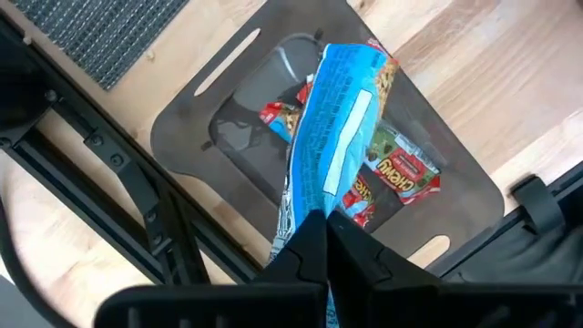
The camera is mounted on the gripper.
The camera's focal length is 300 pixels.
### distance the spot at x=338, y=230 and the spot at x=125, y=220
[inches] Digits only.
9.9

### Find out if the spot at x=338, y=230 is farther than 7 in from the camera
No

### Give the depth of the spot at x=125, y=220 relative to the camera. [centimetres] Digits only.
27.0

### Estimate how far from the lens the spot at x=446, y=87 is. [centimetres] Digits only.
24.4

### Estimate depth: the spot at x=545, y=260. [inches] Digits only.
11.0

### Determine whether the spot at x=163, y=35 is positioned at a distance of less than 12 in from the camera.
Yes

